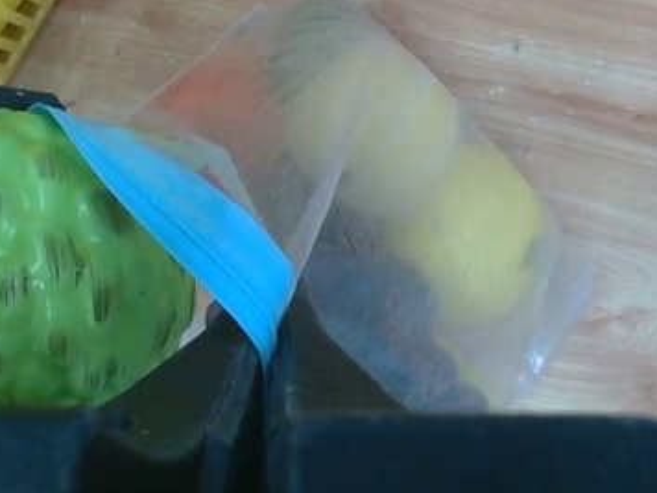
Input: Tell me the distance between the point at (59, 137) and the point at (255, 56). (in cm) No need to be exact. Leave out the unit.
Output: 23
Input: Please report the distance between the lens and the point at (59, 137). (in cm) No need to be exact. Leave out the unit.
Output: 15
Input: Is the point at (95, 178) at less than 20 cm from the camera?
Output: Yep.
